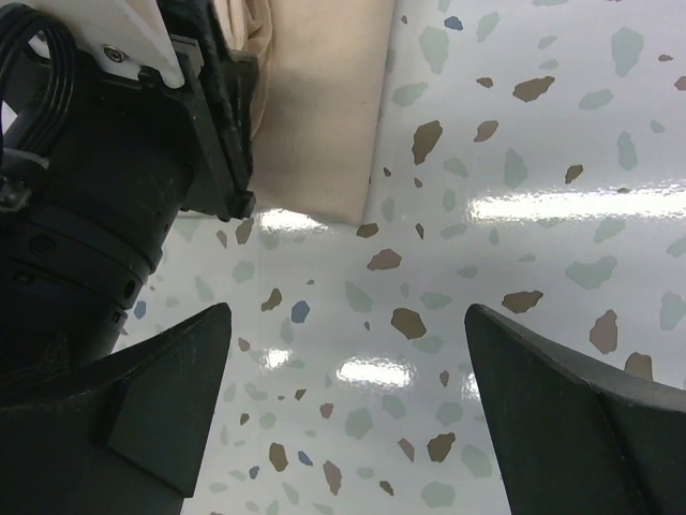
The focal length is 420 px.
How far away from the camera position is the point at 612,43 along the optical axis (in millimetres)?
195

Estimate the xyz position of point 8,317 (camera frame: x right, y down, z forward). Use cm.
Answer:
(-8.5, 1.3, 10.3)

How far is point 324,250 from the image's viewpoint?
0.26m

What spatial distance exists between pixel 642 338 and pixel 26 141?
248 millimetres

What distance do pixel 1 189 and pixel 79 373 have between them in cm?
5.7

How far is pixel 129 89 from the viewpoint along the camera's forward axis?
0.12m

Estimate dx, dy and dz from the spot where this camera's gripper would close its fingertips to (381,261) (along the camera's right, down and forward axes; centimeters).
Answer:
(1.8, -2.0, 9.5)

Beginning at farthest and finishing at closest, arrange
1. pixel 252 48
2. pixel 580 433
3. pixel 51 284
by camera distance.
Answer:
1. pixel 252 48
2. pixel 51 284
3. pixel 580 433

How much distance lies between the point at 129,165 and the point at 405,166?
0.489ft

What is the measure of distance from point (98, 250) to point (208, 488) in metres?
0.25

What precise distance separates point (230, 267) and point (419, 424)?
0.519 feet

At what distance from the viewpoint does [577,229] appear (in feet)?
0.67

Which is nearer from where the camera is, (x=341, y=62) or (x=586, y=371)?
(x=586, y=371)

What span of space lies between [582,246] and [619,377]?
136 mm

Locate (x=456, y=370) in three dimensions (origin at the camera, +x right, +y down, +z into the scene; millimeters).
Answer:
(56, 58, 228)

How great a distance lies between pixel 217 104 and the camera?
149mm

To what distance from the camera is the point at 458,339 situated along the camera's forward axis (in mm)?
227

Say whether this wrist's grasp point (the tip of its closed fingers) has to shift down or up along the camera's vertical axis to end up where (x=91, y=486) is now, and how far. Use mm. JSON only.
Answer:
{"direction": "down", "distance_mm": 20}

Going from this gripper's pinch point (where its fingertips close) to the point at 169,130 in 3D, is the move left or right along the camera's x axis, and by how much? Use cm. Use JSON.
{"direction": "left", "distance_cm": 5.8}

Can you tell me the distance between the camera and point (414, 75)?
0.23m

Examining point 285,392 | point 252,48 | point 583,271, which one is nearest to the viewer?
point 583,271

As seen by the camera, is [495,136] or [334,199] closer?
[495,136]

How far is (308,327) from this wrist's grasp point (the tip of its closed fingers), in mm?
121

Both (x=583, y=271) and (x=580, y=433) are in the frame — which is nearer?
(x=580, y=433)

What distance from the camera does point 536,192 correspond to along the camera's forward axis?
0.21m

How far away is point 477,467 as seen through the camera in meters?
0.22

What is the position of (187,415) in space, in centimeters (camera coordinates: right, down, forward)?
(-4.3, 4.0, 10.9)
